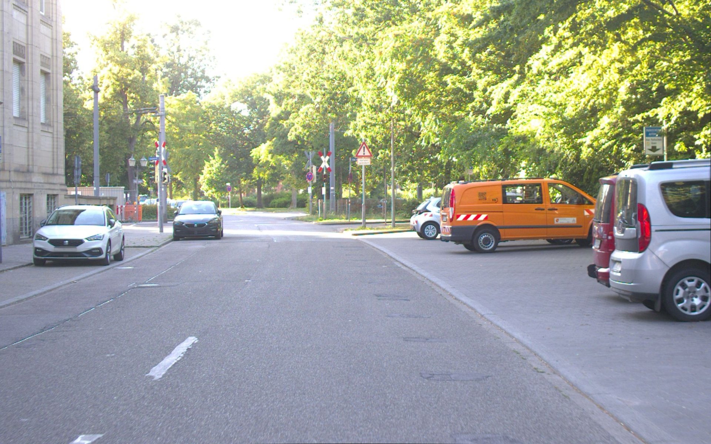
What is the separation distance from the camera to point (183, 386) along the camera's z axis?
33.6ft

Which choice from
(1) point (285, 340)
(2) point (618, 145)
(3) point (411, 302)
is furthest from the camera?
(2) point (618, 145)

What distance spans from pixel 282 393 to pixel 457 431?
1.96 metres

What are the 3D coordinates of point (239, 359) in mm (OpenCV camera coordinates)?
(-1077, 1331, 11976)

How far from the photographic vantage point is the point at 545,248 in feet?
111

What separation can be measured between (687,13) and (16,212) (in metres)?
19.6

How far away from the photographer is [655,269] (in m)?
14.8

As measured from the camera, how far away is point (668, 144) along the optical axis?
33058mm

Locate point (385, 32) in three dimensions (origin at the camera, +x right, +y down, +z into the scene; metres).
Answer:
(1.43, -8.16, 56.25)

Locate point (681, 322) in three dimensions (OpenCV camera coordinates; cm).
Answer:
(385, 122, 1485)

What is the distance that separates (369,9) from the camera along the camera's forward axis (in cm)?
5588

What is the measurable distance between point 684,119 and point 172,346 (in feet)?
74.7

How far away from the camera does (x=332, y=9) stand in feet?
218

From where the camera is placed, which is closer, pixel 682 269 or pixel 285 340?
pixel 285 340

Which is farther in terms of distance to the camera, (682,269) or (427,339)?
(682,269)

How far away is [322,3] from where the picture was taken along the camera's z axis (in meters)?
57.6

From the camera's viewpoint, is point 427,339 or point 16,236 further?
point 16,236

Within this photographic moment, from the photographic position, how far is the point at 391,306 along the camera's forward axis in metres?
17.9

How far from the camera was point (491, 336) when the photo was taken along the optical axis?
559 inches

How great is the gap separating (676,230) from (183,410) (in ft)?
25.5

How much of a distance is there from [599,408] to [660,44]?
24245 mm

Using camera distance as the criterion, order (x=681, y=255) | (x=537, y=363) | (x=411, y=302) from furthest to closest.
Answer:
(x=411, y=302) → (x=681, y=255) → (x=537, y=363)

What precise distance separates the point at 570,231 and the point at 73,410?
1035 inches
